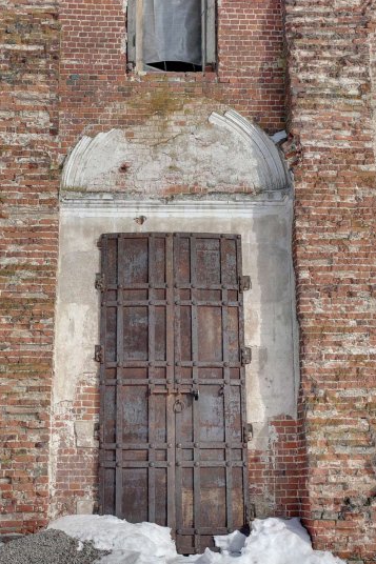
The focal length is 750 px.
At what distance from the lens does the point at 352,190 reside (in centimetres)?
683

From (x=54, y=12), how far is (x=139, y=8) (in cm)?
104

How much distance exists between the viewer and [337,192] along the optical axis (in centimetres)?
683

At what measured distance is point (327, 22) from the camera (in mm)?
7243

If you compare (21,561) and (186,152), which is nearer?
(21,561)

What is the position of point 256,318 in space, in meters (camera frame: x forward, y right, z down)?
(6.82, 0.62, 0.33)

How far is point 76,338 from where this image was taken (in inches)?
263

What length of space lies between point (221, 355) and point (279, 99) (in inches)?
102

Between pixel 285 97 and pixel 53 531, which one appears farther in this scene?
pixel 285 97

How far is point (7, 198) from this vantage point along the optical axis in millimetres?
6682

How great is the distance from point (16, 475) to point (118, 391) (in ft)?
3.63

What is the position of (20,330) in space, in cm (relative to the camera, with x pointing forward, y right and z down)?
(640, -145, 42)

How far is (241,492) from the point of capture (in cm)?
643

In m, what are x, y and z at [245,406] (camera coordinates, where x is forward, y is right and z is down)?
(6.60, 0.51, 1.10)

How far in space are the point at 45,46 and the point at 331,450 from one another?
4523mm

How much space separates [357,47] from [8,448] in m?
4.91

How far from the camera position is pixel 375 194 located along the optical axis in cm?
684

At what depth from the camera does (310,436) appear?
631 cm

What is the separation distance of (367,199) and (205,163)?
60.3 inches

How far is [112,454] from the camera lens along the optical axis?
6419mm
